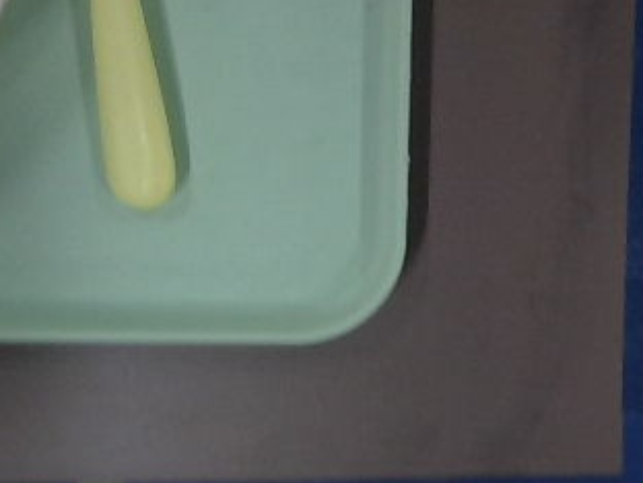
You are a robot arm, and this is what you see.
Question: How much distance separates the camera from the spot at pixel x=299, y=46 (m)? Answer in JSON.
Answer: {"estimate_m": 0.300}

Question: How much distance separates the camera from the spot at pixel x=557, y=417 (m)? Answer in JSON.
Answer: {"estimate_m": 0.323}

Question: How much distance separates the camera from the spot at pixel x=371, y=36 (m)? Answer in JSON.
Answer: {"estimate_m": 0.297}

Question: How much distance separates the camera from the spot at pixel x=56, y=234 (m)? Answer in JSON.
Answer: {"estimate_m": 0.319}

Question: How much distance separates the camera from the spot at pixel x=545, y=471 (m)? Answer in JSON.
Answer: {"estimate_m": 0.328}

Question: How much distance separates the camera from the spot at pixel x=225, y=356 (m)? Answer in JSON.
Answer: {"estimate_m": 0.327}

